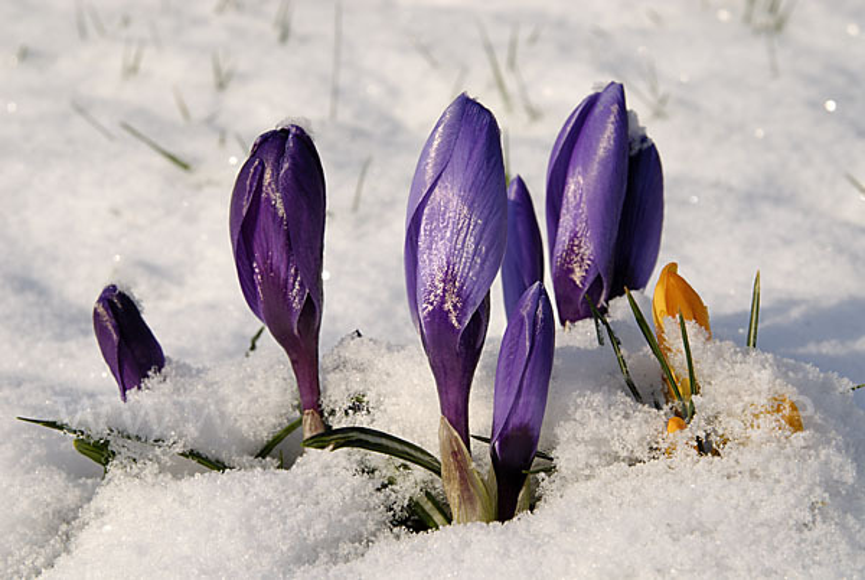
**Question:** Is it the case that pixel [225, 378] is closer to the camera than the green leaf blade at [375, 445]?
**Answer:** no

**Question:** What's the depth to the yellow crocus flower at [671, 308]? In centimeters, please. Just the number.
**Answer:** 24.3

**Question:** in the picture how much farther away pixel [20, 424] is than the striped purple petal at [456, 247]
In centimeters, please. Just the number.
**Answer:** 4.3

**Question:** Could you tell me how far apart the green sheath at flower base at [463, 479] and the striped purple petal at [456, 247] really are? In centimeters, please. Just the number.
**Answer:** 3.6

